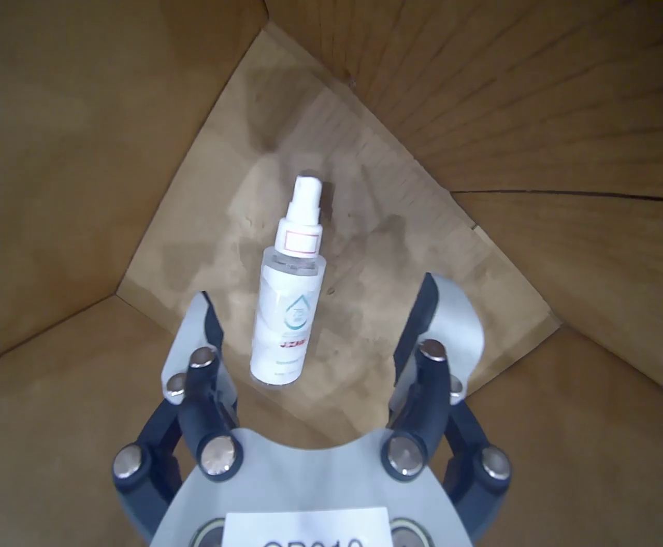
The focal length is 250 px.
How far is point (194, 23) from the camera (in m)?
0.093
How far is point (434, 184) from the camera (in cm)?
15.1
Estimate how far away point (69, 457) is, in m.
0.116
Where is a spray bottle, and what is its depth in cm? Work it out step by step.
Pixel: (290, 290)
Edge pixels: (273, 385), (308, 176)
Apparent size = √((308 - 273)² + (385 - 176)²) = 212 px
Real size ≈ 12.3 cm
Depth = focal length · real size / apparent size = 250 · 12.3 / 212 = 14.5 cm
